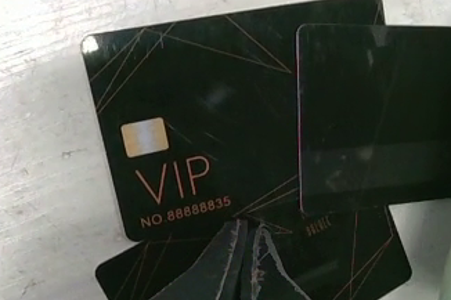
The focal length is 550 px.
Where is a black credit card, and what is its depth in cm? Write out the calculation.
Location: (400, 101)
Endpoints: (409, 26), (409, 201)
Apparent size = 201 - 26 = 175 px
Actual size ~ 5.3 cm
Depth = focal length * actual size / apparent size = 550 * 5.3 / 175 = 16.7 cm
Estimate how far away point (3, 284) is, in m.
0.134
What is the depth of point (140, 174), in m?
0.141
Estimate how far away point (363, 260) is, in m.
0.169
